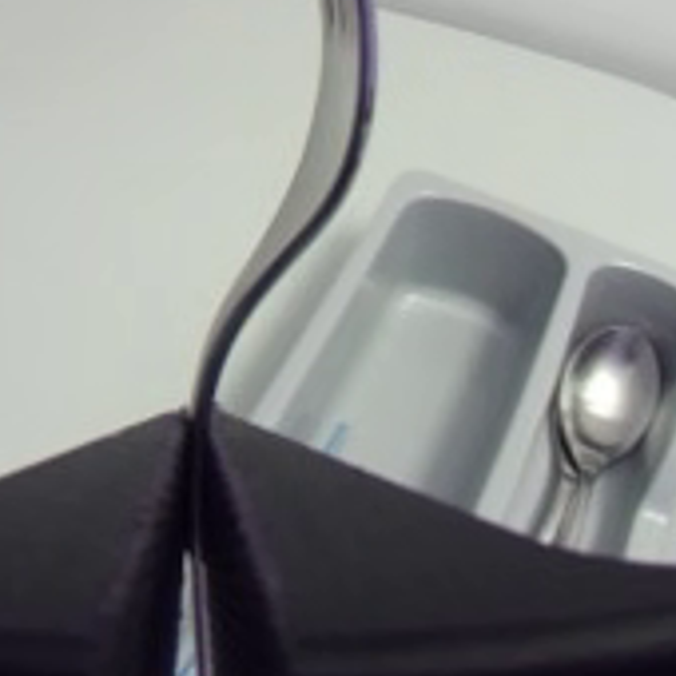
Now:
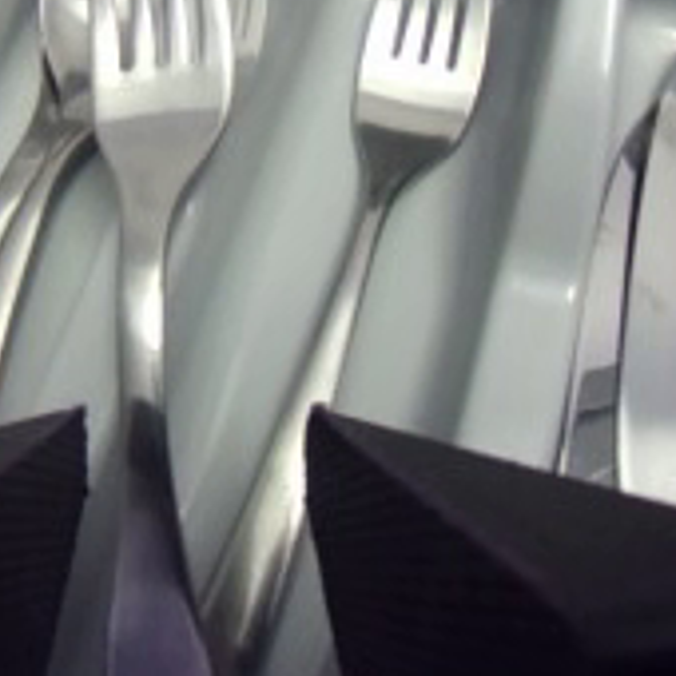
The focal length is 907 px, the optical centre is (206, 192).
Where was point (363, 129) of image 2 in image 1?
out of view
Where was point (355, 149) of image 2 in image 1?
out of view
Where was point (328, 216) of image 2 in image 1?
out of view
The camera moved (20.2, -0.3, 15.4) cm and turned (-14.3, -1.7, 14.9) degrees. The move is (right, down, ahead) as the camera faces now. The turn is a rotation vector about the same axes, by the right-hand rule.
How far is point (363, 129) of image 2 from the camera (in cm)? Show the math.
In image 1: out of view, so can't triangulate
Depth by eye ≈ 17.6 cm
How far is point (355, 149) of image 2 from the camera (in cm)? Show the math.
In image 1: out of view, so can't triangulate
Depth by eye ≈ 17.7 cm
